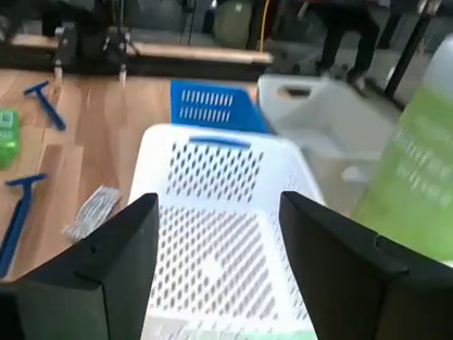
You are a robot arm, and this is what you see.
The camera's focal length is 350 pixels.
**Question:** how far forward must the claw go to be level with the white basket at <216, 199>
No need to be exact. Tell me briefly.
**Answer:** The white basket at <216, 199> is 0.24m ahead.

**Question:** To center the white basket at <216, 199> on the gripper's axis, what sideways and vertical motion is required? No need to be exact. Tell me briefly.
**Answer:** You'd move 0.01m right and 0.13m down.

